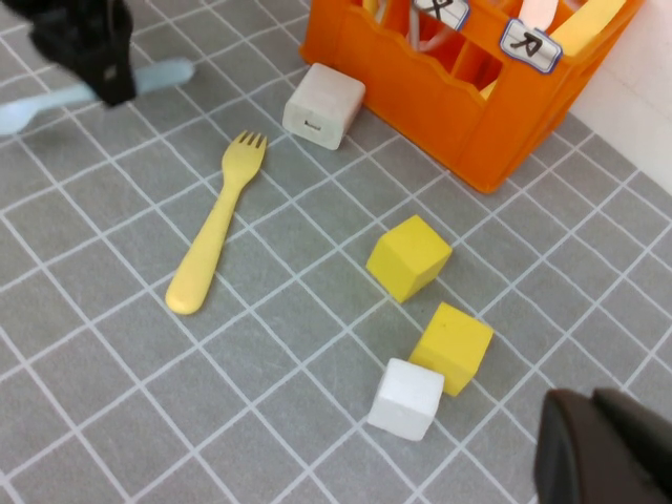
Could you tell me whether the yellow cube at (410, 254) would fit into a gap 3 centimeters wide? No
